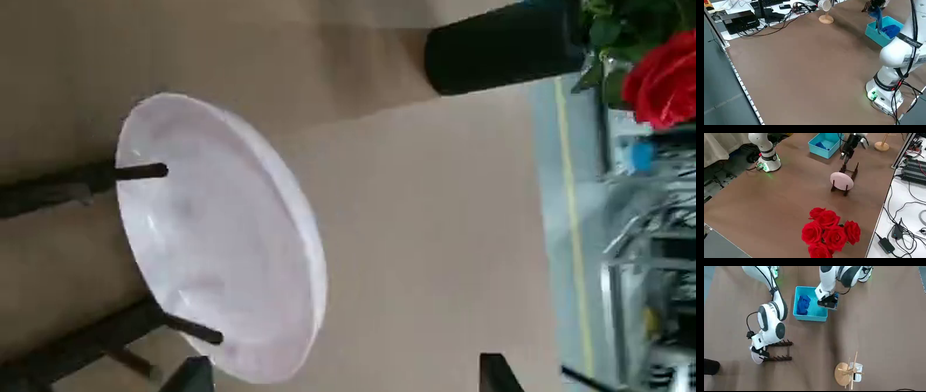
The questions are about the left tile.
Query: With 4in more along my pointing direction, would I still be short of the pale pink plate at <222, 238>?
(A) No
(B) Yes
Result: (B)
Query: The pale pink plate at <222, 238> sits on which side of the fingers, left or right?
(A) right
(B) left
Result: (B)
